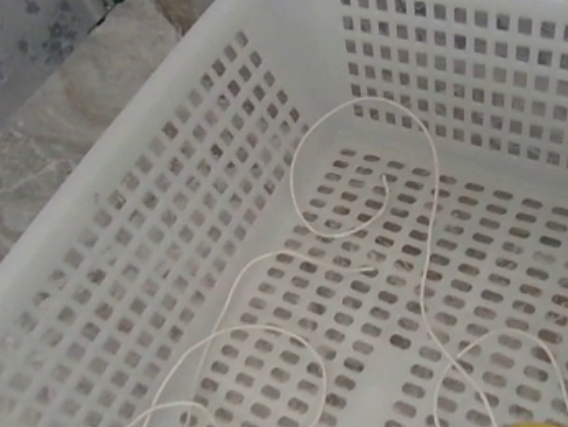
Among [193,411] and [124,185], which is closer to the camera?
[124,185]

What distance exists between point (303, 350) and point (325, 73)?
153 millimetres

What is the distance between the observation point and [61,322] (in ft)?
0.91

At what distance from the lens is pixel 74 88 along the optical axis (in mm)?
501

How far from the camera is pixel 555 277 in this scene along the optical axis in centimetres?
29.6

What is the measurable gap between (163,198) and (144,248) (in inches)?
0.97

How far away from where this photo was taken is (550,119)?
0.991 feet

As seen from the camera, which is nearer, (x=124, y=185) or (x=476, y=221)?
(x=124, y=185)

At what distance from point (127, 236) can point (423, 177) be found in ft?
0.53

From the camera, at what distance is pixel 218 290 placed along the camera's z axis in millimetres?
337

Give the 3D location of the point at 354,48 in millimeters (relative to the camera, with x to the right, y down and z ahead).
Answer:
(38, -88, 343)

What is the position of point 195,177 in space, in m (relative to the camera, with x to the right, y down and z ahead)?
(-0.043, -0.018, 0.321)

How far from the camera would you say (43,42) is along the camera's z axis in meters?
0.59

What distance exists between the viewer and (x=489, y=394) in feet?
0.91

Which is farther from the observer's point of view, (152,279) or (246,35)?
(246,35)

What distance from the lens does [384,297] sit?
1.051 ft

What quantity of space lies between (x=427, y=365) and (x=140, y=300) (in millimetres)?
135
